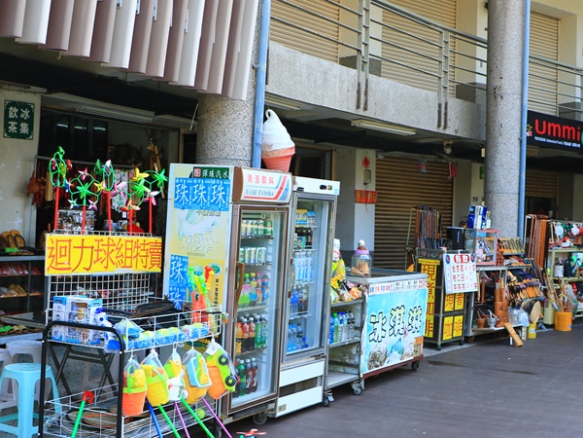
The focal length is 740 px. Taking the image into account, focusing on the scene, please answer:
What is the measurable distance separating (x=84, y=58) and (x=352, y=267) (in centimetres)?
358

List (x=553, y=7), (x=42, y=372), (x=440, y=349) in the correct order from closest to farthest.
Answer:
(x=42, y=372)
(x=440, y=349)
(x=553, y=7)

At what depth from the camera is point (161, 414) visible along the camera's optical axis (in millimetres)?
5481

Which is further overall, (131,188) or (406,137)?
(406,137)

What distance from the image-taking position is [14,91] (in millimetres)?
8897

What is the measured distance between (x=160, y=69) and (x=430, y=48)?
842cm

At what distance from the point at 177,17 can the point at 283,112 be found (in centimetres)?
337

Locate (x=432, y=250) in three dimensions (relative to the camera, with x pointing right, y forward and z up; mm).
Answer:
(1874, 9709, -419)

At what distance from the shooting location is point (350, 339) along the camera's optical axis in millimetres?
7439

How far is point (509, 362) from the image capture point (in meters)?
9.05

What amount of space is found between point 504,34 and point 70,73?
6647 millimetres

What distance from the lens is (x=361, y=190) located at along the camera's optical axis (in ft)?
42.0

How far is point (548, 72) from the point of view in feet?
49.6

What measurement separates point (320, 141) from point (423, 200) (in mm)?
3398

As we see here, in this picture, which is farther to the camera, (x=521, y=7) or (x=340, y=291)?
(x=521, y=7)

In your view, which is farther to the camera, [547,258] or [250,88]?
[547,258]

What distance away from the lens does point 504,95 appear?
1123 centimetres

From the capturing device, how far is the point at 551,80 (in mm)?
12957

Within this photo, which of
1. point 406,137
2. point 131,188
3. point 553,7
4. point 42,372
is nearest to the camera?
point 42,372

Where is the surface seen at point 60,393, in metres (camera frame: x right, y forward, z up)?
(-1.87, 6.33, -1.42)

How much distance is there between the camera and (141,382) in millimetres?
4894

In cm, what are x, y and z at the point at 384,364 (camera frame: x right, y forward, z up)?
(98, 778, -153)

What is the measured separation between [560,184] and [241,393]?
12712 mm
